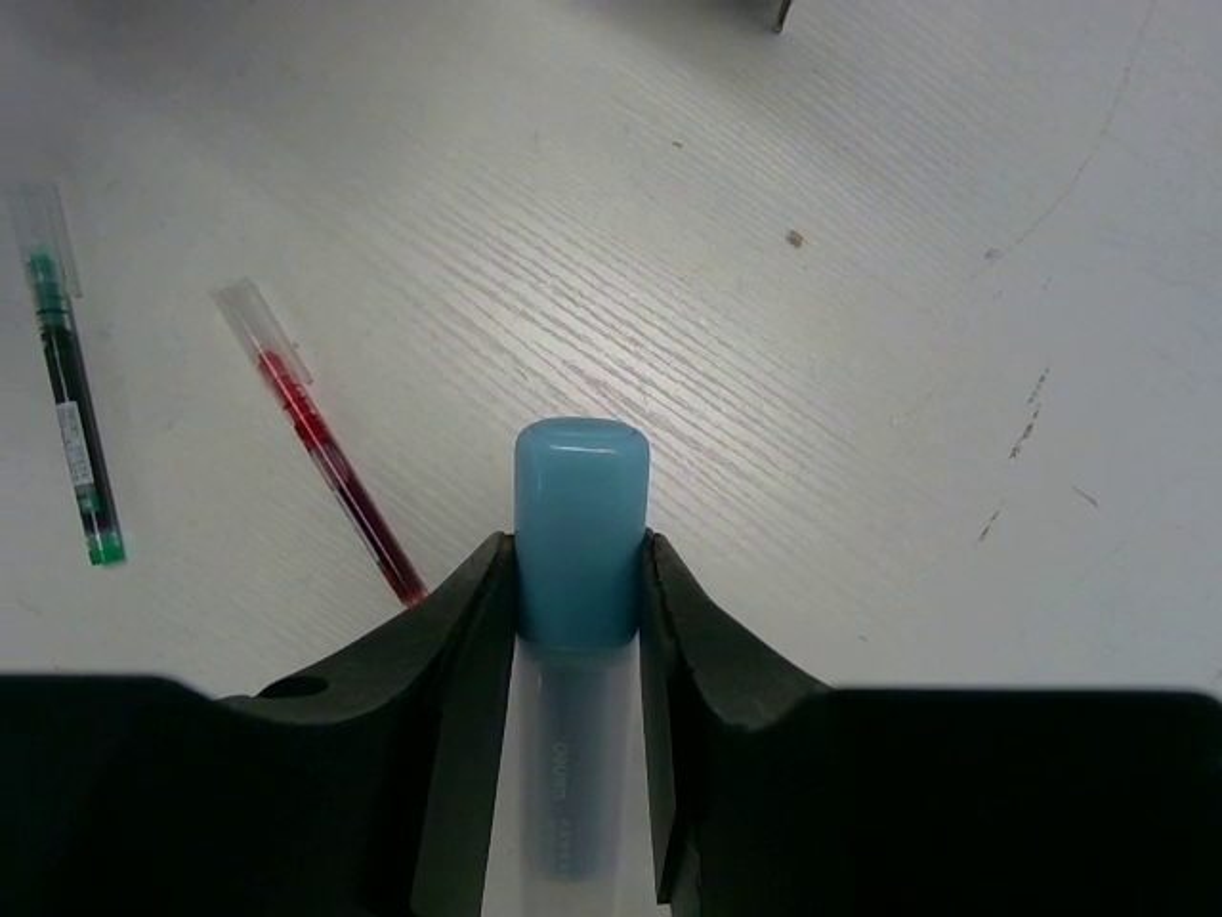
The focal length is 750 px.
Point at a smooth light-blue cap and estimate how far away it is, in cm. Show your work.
Location: (579, 467)
Endpoints: (582, 419), (582, 648)
Size in the image = 648 - 419 = 229 px
Physical size ≈ 4.2 cm
Depth = focal length * physical size / size in the image = 750 * 4.2 / 229 = 13.8 cm
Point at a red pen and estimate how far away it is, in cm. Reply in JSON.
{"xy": [249, 314], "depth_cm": 27.1}
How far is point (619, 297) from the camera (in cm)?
27.4
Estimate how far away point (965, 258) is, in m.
0.276
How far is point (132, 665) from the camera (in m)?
0.268
